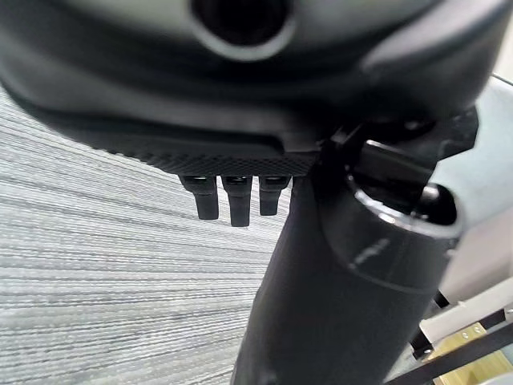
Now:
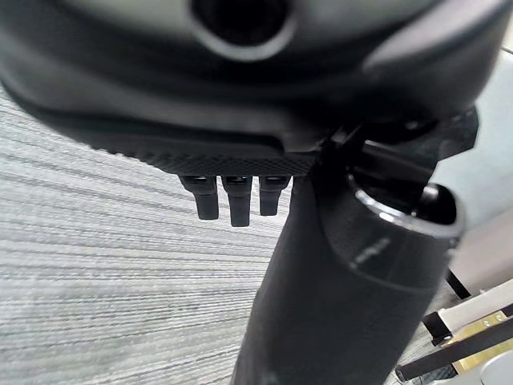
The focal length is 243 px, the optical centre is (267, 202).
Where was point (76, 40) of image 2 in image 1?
on the gripper
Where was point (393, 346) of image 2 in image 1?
on the gripper
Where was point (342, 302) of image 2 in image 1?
on the gripper
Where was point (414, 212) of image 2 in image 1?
on the gripper
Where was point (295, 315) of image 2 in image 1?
on the gripper
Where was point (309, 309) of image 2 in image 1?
on the gripper
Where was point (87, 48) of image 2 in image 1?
on the gripper
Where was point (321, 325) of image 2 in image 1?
on the gripper
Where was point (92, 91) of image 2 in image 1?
on the gripper
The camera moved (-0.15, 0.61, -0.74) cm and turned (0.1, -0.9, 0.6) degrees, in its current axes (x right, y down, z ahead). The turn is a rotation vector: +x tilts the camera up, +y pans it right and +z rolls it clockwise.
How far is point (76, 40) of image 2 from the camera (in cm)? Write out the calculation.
In image 1: it moves with the camera, so can't triangulate
Estimated depth ≈ 4.1 cm
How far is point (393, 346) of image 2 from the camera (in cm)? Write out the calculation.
In image 1: it moves with the camera, so can't triangulate
Estimated depth ≈ 7.3 cm
